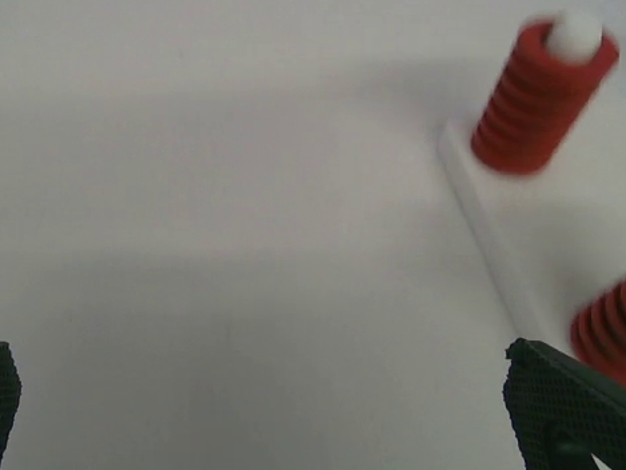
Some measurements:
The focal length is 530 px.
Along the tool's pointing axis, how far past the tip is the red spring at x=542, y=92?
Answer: 0.090 metres.
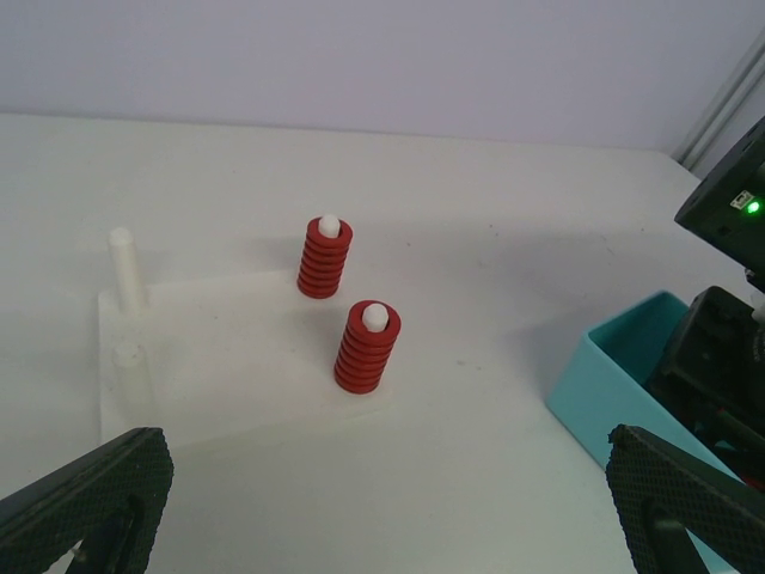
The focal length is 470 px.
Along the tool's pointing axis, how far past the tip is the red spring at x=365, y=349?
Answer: 0.146 metres.
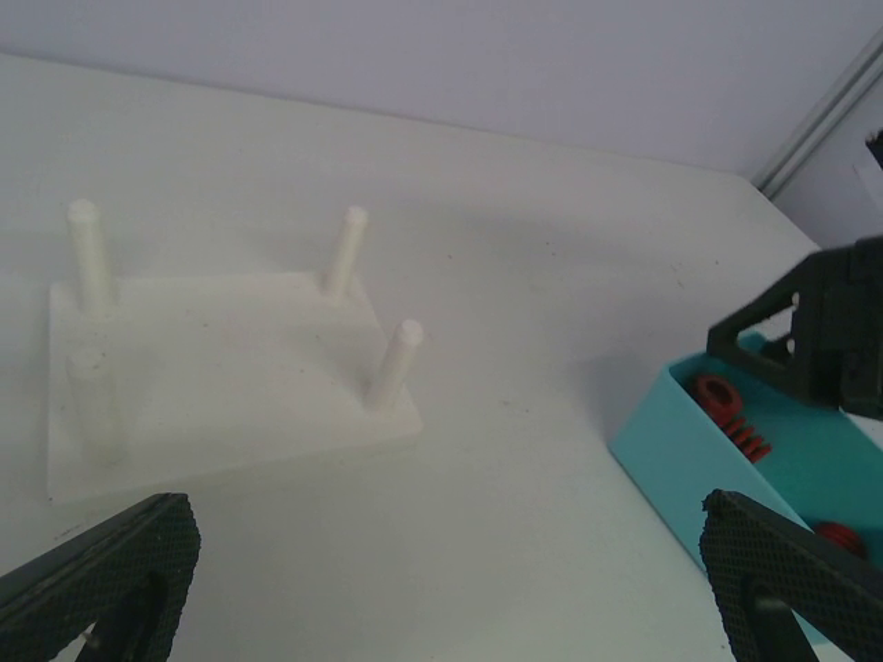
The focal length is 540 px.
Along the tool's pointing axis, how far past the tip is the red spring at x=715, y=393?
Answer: 0.195 metres.
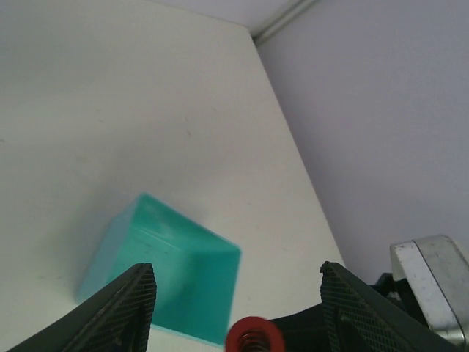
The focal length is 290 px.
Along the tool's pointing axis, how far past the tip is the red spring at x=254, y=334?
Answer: 0.028 metres.
